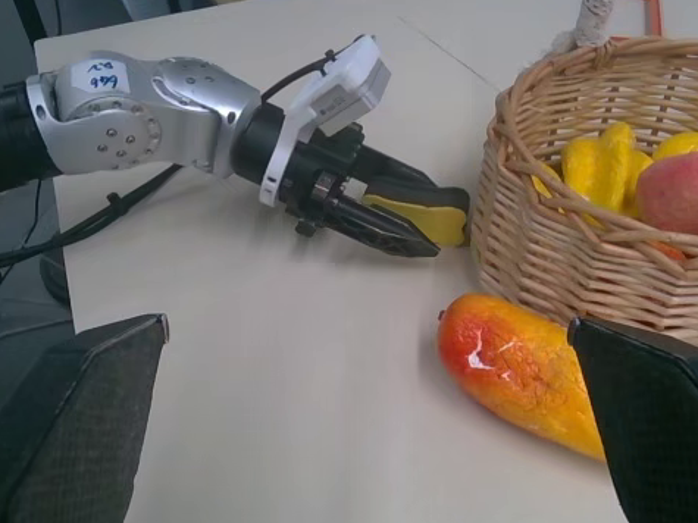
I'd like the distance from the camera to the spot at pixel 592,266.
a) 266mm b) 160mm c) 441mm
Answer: a) 266mm
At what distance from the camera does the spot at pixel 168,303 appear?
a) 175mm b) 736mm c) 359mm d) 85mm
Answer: c) 359mm
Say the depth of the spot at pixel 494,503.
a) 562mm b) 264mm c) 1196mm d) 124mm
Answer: b) 264mm
